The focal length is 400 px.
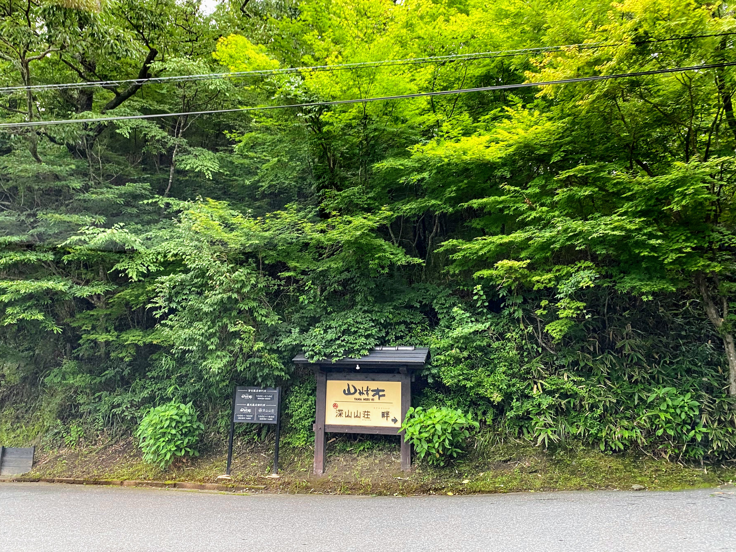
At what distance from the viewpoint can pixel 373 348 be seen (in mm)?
6754

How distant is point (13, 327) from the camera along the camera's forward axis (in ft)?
28.0

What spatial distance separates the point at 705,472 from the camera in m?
5.67

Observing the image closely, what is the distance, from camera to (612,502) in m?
4.99

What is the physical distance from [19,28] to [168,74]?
270 centimetres

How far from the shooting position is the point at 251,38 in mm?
9616

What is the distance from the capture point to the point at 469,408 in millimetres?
6887

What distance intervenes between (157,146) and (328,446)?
738 cm

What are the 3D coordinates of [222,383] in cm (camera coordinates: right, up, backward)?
(-279, -205, -749)

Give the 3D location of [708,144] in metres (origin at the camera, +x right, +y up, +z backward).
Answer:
(4.55, 1.77, -5.55)

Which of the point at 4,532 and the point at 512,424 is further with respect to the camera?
the point at 512,424

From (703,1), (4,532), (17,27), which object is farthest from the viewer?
(17,27)

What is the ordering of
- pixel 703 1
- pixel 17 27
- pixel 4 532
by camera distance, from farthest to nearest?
pixel 17 27
pixel 703 1
pixel 4 532

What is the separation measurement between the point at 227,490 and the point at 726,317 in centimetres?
796

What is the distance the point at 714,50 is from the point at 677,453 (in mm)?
5369

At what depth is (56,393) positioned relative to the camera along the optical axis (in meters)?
8.62

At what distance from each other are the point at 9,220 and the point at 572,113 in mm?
10532

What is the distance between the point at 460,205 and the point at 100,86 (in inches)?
330

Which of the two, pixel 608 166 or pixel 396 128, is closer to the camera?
pixel 608 166

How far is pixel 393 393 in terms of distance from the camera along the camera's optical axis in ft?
21.5

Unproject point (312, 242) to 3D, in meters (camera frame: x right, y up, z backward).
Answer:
(-1.06, 0.63, -7.51)

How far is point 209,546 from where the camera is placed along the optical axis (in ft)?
13.5

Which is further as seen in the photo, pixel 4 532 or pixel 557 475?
pixel 557 475
